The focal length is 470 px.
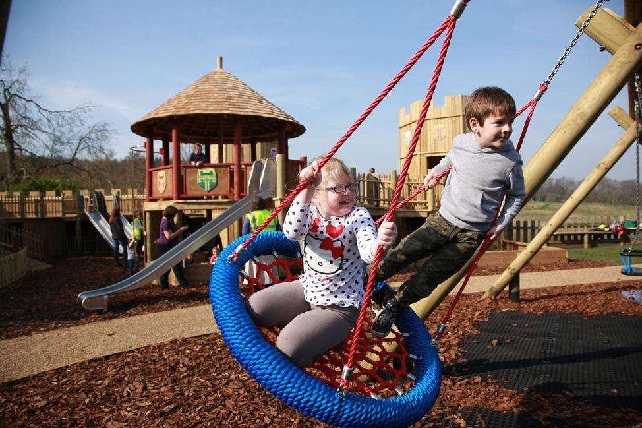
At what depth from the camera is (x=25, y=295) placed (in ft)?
31.2

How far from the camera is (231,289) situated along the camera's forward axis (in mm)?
2551

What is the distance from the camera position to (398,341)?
10.1 feet

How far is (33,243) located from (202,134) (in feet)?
31.6

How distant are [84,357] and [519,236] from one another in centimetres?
1814

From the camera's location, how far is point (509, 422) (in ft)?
11.0

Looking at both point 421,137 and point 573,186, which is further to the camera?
point 573,186

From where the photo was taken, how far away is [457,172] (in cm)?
287

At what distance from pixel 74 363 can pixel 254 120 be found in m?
10.4

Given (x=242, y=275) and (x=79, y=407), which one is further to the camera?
(x=79, y=407)

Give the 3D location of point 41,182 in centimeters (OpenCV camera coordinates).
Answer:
(-1501, -170, 2497)

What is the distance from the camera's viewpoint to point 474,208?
9.22 feet

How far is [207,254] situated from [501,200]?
457 inches

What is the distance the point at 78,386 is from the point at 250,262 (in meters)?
4.18

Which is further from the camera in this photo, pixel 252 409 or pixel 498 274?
pixel 498 274

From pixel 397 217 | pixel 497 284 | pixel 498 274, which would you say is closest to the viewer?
pixel 497 284

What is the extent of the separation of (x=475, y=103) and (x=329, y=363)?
1.72 m

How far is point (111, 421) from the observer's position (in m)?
3.54

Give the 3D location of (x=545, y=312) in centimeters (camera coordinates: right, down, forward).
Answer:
(324, 143, 671)

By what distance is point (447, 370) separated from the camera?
4430mm

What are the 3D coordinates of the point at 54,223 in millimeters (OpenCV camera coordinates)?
(-11942, 413, 20844)

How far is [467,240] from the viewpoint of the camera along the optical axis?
2871 millimetres

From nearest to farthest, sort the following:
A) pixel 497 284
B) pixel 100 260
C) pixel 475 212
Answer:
pixel 475 212 < pixel 497 284 < pixel 100 260
